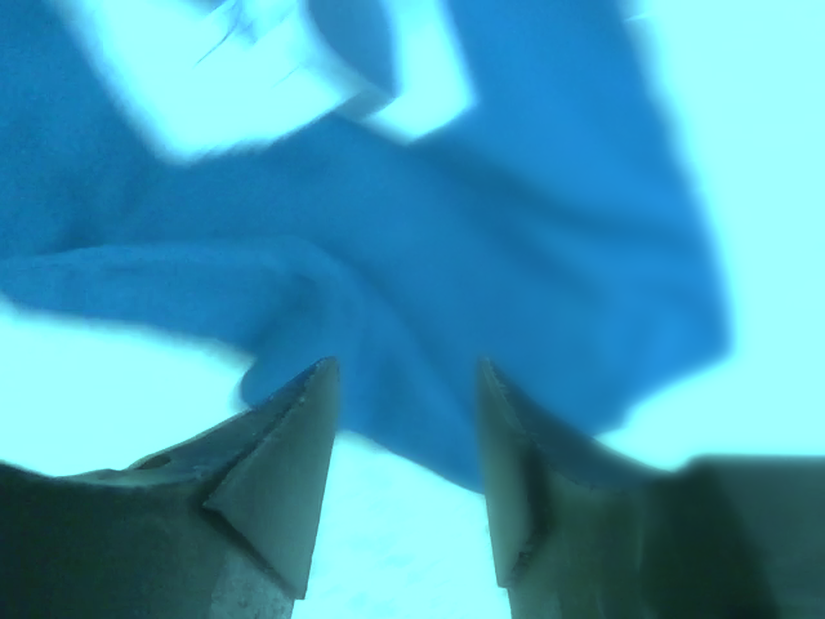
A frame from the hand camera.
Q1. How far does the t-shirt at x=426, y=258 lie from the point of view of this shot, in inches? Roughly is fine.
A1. 11

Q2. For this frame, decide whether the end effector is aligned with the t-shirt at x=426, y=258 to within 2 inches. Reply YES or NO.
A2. NO

